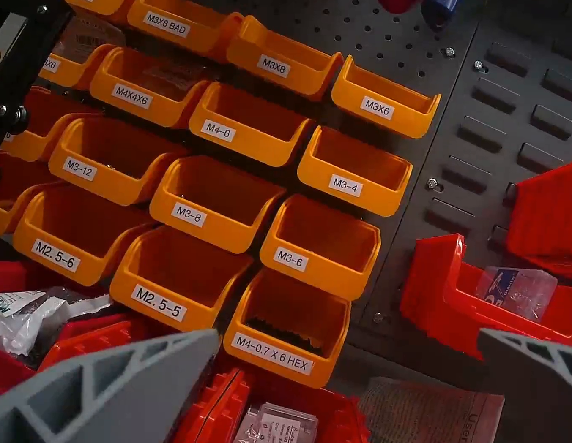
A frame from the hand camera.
**Question:** Find the distance between the spot at pixel (231, 332) and the camera.
A) 0.56 m
B) 0.33 m
C) 0.20 m
**Answer:** B

**Question:** Is the spot at pixel (452, 376) more in the foreground than the spot at pixel (6, 300)?
A) No
B) Yes
**Answer:** A

**Question:** how far away is the spot at pixel (367, 269) from the camera in this shot
A) 0.33 m
B) 0.61 m
C) 0.18 m
**Answer:** A

**Question:** Calculate the distance from the spot at pixel (458, 53) to the spot at pixel (6, 300).
A) 0.28 m
B) 0.50 m
C) 0.15 m
**Answer:** B

**Question:** Depth estimate for the spot at pixel (55, 352), please.
A) 0.25 m
B) 0.39 m
**Answer:** A

**Question:** If I drew a straight line from the spot at pixel (452, 376) to the spot at pixel (367, 269), how long would it be?
A) 0.06 m
B) 0.10 m
C) 0.17 m
D) 0.03 m
**Answer:** C

**Question:** Determine whether the spot at pixel (379, 146) is positioned at a distance of less than 0.2 m from the camera.
A) Yes
B) No
**Answer:** B

